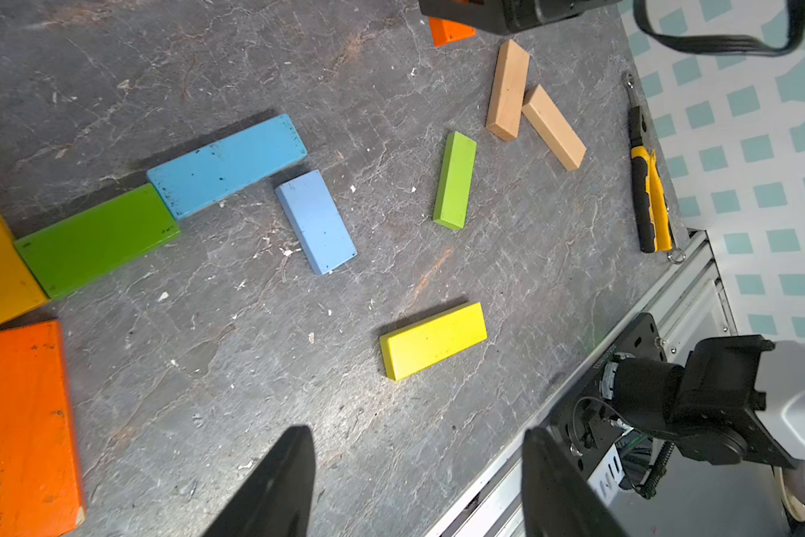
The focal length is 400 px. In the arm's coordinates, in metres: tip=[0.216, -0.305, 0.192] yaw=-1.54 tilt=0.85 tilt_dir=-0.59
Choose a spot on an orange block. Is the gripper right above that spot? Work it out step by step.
Orange block: at (25, 426)
Where the gripper would land: (252, 363)
Gap right in the image ≈ -0.097 m
Gap up in the image ≈ -0.017 m
Image right, in the arm's axes = (cos(yaw), sin(yaw)) = (cos(-1.54), sin(-1.54)) = (0.031, -1.000)
Image up, in the arm's axes = (-sin(yaw), cos(yaw)) = (1.000, 0.031)
Move = gap right · image right + gap up · image up = -0.097 · (0.031, -1.000) + (-0.017) · (1.000, 0.031) = (-0.020, 0.096) m
Target = tip + move = (0.216, -0.305) + (-0.020, 0.096) = (0.196, -0.209) m
Length of the move = √((-0.020)² + 0.096²) = 0.098 m
Lined up (within 0.02 m)? 0.098 ≥ 0.02, so no
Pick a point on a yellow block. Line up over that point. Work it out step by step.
Yellow block: at (443, 335)
Where the gripper would land: (252, 363)
Gap right in the image ≈ 0.131 m
Gap up in the image ≈ 0.012 m
Image right, in the arm's axes = (cos(yaw), sin(yaw)) = (cos(-1.54), sin(-1.54)) = (0.031, -1.000)
Image up, in the arm's axes = (-sin(yaw), cos(yaw)) = (1.000, 0.031)
Move = gap right · image right + gap up · image up = 0.131 · (0.031, -1.000) + 0.012 · (1.000, 0.031) = (0.016, -0.131) m
Target = tip + move = (0.216, -0.305) + (0.016, -0.131) = (0.232, -0.436) m
Length of the move = √(0.016² + (-0.131)²) = 0.132 m
Lined up to begin with (within 0.02 m)? 0.132 ≥ 0.02, so no
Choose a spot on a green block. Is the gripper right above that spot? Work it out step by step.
Green block: at (113, 232)
Where the gripper would land: (252, 363)
Gap right in the image ≈ -0.074 m
Gap up in the image ≈ 0.065 m
Image right, in the arm's axes = (cos(yaw), sin(yaw)) = (cos(-1.54), sin(-1.54)) = (0.031, -1.000)
Image up, in the arm's axes = (-sin(yaw), cos(yaw)) = (1.000, 0.031)
Move = gap right · image right + gap up · image up = -0.074 · (0.031, -1.000) + 0.065 · (1.000, 0.031) = (0.063, 0.076) m
Target = tip + move = (0.216, -0.305) + (0.063, 0.076) = (0.279, -0.229) m
Length of the move = √(0.063² + 0.076²) = 0.099 m
Lined up (within 0.02 m)? 0.099 ≥ 0.02, so no
